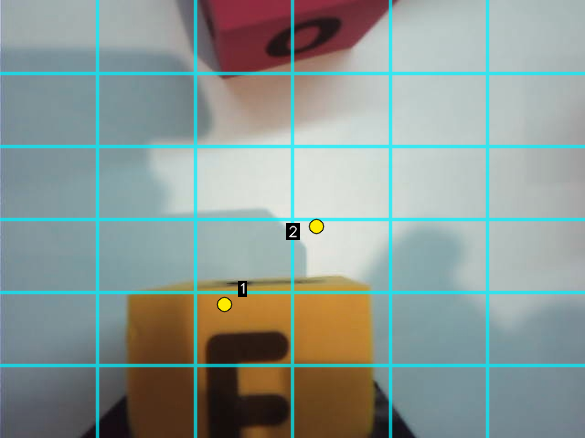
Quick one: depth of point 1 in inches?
3.1
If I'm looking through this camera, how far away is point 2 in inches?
6.3
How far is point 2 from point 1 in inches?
3.4
